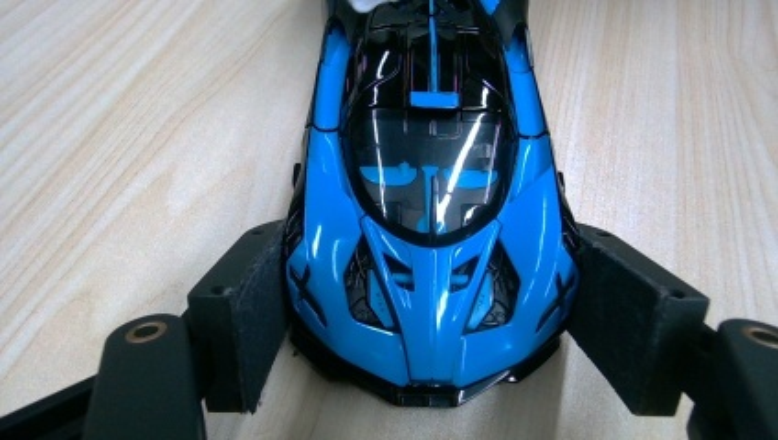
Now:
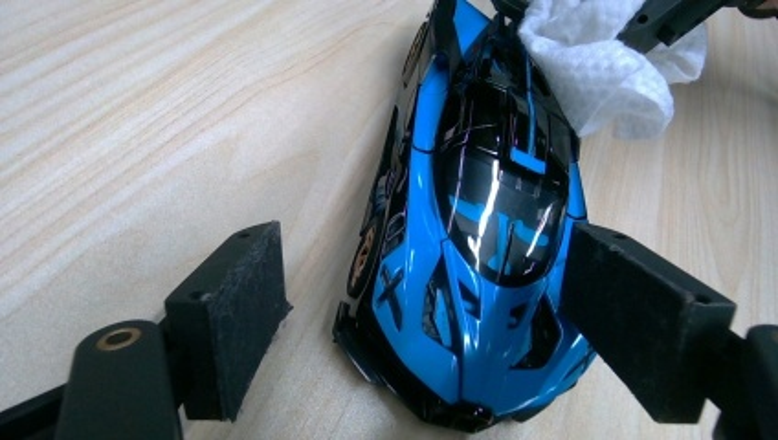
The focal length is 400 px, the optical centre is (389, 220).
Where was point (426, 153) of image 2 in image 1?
[331, 131]
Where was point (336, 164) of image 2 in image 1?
[275, 167]
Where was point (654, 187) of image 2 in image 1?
[666, 80]
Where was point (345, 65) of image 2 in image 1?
[271, 58]
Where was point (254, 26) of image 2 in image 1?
[171, 51]
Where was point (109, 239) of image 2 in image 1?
[63, 306]
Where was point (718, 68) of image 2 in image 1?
out of view
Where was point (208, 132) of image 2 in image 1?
[141, 175]
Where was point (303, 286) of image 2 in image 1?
hidden
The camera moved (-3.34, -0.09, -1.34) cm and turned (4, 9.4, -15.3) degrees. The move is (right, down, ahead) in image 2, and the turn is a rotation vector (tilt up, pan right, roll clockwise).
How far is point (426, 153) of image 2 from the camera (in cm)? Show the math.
In image 1: (331, 131)
Lens distortion: small
Corrected for the turn = (331, 131) rotated by (-4, -9.4, 15.3) degrees = (287, 136)
Shift in x = 287 - 426 = -139 px
Pixels from centre = 287 - 389 = -102 px
Depth = (focal length * move right - pixels from centre * move ahead) / shift = (400 * (-3.34) - (-102) * (-1.34)) / (-139) = (-1336 - 136.68) / (-139) = -1472.68 / (-139) = 10.6 cm
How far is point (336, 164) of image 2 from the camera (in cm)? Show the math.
In image 1: (275, 167)
Lens distortion: small
Corrected for the turn = (275, 167) rotated by (-4, -9.4, 15.3) degrees = (218, 154)
Shift in x = 218 - 336 = -118 px
Pixels from centre = 218 - 389 = -171 px
Depth = (focal length * move right - pixels from centre * move ahead) / shift = (400 * (-3.34) - (-171) * (-1.34)) / (-118) = (-1336 - 229.14) / (-118) = -1565.14 / (-118) = 13.3 cm
